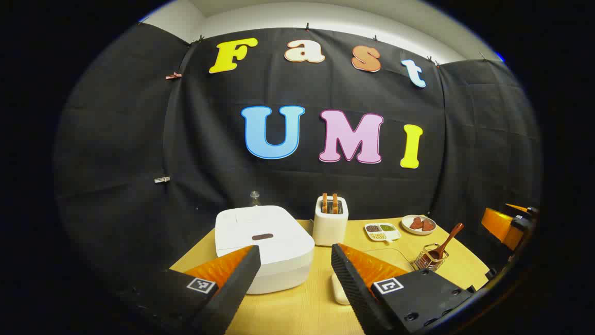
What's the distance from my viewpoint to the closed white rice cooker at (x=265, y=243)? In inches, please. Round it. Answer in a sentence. The closed white rice cooker at (x=265, y=243) appears at a camera distance of 12 inches.
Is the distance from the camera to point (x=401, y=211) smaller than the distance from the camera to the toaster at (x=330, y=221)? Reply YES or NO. NO
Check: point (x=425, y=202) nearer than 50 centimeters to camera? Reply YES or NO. NO
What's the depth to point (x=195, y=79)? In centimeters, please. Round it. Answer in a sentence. In camera coordinates, point (x=195, y=79) has a depth of 73 centimeters.
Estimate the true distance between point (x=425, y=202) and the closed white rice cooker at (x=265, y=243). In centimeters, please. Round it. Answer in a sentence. In the real scene, point (x=425, y=202) and the closed white rice cooker at (x=265, y=243) are separated by 105 centimeters, point to point.
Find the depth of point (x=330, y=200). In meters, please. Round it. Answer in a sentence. In camera coordinates, point (x=330, y=200) has a depth of 0.62 meters.
